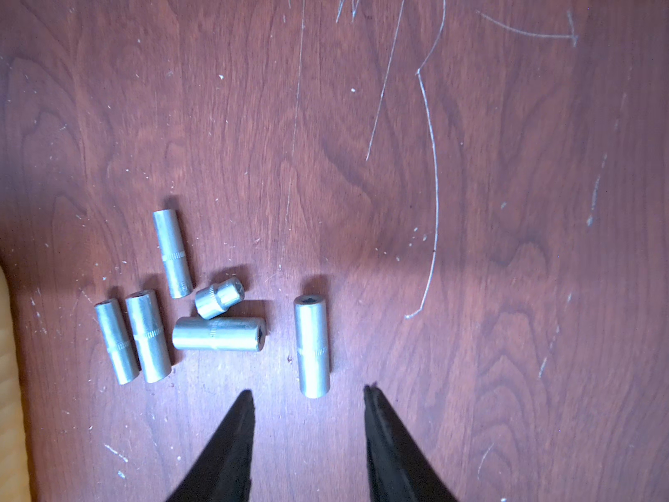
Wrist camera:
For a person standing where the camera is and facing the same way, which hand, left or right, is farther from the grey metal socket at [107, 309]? right
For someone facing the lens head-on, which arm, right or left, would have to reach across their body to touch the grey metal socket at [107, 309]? left
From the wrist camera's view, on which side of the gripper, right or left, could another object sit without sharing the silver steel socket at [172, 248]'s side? right
